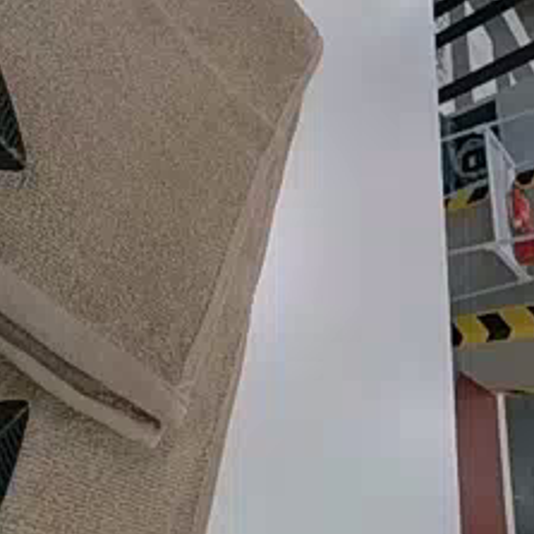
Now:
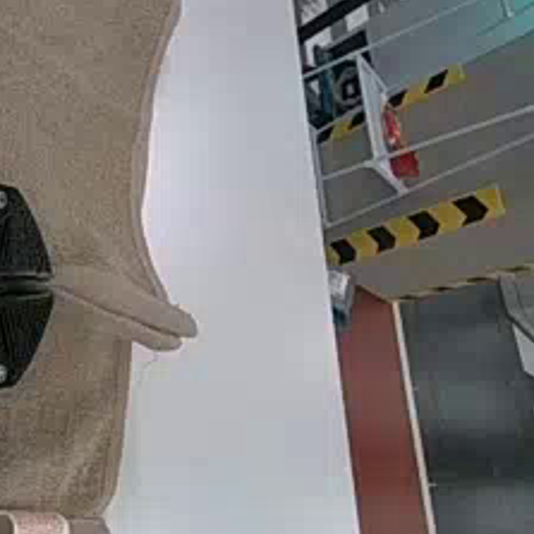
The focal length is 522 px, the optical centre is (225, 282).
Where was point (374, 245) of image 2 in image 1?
[485, 332]
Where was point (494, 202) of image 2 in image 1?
out of view
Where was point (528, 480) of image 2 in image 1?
out of view
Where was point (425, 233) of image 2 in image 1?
out of view
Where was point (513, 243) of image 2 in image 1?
out of view
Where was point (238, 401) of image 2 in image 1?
out of view
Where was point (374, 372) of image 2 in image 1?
[470, 472]
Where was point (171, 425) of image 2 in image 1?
out of view
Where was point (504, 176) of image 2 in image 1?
out of view
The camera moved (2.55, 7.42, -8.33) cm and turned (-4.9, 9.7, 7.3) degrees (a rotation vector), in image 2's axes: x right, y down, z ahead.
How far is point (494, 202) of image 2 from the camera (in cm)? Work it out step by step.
Match in image 1: out of view, so can't triangulate
Depth ≈ 204.1 cm
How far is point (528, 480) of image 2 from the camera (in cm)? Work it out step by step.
Match in image 1: out of view, so can't triangulate
Depth ≈ 471.0 cm
